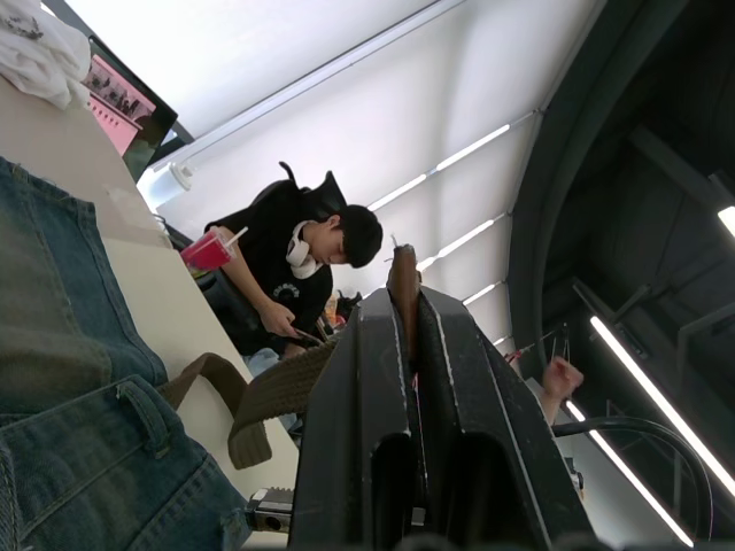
Who's closer to the camera, the point at (55,178) or the point at (99,427)? Reply in plain English. Answer: The point at (99,427) is closer.
Of the point at (48,390) and the point at (60,487), which lies nearer to the camera? Reply in plain English. Answer: The point at (60,487) is closest.
Report the depth value at the point at (59,255). In mm, please. Reply in plain English. Answer: Roughly 358 mm from the viewpoint.
The point at (128,191) or the point at (36,364): which one is farther away from the camera? Reply in plain English. Answer: It would be the point at (128,191).
Quick check: how far is the point at (59,255) from the point at (55,178) in mm? Reply in plain English. Answer: 124 mm or so.
How far is the point at (36,364) away from the point at (128,191) in mm? Reply in plain English. Answer: It's about 406 mm.
